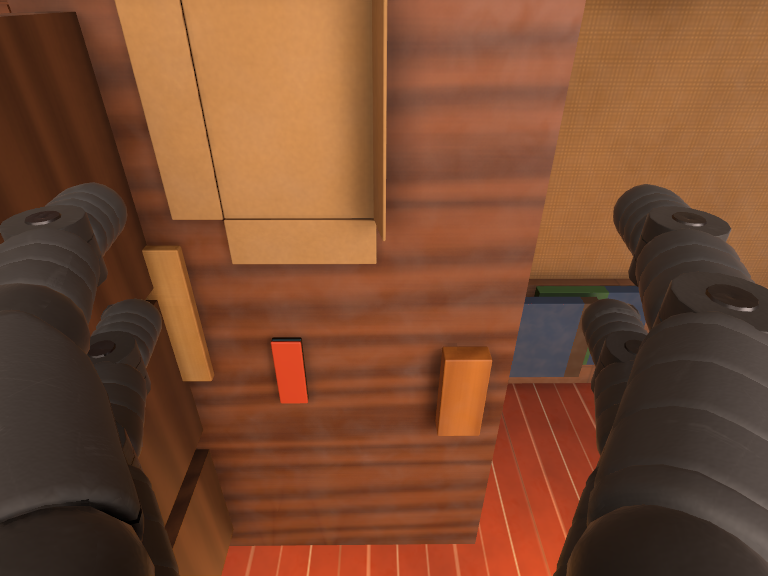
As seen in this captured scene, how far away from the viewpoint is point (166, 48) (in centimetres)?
37.1

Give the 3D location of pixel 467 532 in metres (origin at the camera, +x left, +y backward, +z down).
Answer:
(-0.138, -0.767, 0.405)

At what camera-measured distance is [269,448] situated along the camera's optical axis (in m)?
0.65

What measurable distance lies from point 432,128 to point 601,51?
1.00m

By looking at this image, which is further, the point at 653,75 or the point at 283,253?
the point at 653,75

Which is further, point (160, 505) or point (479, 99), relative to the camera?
point (160, 505)

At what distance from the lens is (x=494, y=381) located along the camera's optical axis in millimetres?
582

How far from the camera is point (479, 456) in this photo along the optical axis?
26.03 inches

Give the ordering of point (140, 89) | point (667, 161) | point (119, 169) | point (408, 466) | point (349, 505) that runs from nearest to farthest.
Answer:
point (140, 89) < point (119, 169) < point (408, 466) < point (349, 505) < point (667, 161)

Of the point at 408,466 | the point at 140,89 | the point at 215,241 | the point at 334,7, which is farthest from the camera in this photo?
the point at 408,466

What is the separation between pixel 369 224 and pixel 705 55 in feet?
3.95

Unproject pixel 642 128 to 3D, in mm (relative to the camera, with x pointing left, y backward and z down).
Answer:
(-703, -1258, -434)

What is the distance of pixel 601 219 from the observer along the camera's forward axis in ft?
4.60

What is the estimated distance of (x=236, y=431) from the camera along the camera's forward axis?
0.63 metres

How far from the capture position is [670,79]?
1.19m

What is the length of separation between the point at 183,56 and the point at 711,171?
57.55 inches

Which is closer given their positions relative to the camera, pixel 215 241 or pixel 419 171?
pixel 419 171

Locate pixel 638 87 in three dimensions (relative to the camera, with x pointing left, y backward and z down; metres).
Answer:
(-0.661, -1.201, -0.521)

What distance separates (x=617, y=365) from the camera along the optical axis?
0.12 meters

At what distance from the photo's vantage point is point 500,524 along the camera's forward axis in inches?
49.54

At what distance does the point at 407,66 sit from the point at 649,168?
3.932 ft

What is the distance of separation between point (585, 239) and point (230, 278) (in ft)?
4.06

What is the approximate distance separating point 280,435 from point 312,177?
37.2 cm
